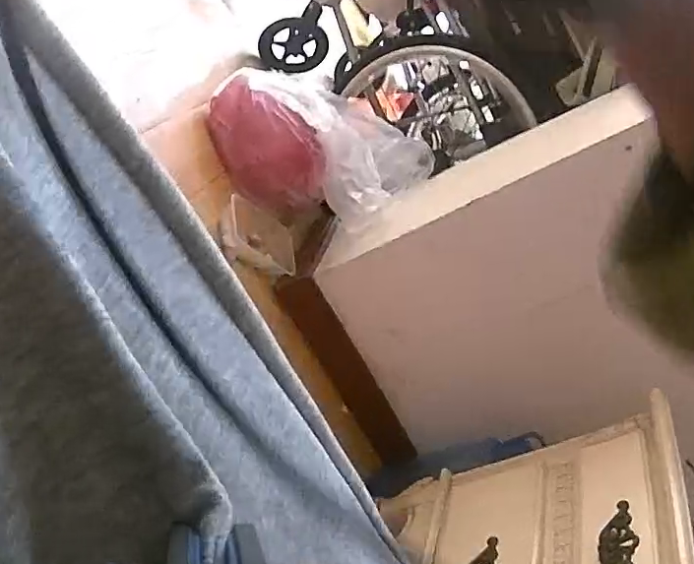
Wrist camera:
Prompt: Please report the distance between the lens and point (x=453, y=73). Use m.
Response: It's roughly 1.486 meters from the lens.

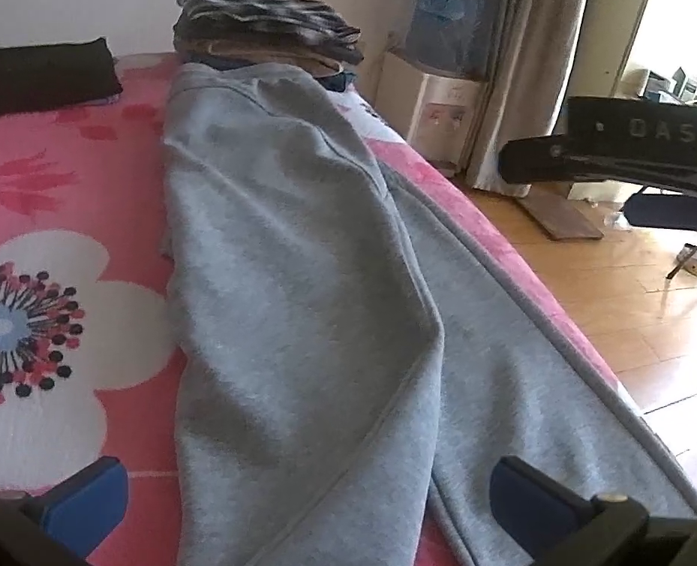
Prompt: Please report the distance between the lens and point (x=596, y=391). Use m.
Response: It's roughly 0.394 meters from the lens.

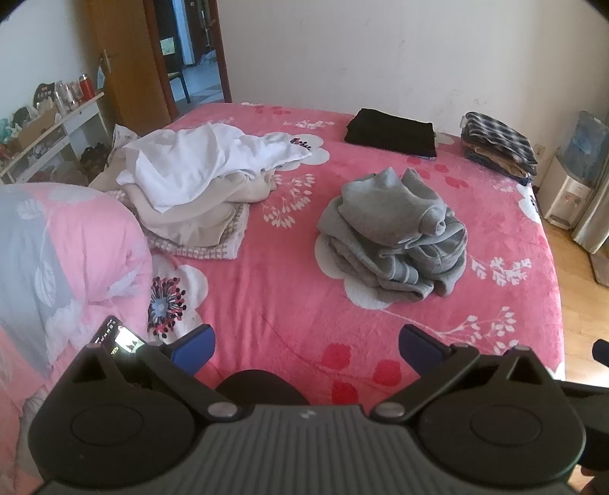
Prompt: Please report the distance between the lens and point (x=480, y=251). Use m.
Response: It's roughly 0.559 meters from the lens.

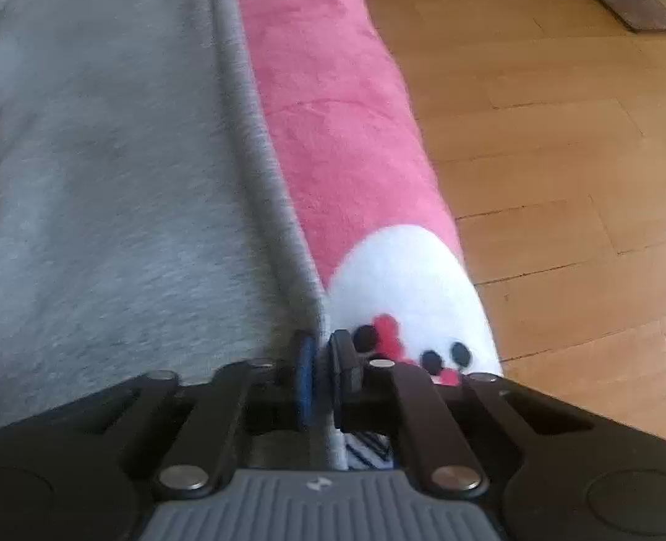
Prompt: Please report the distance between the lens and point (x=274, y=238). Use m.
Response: It's roughly 0.165 meters from the lens.

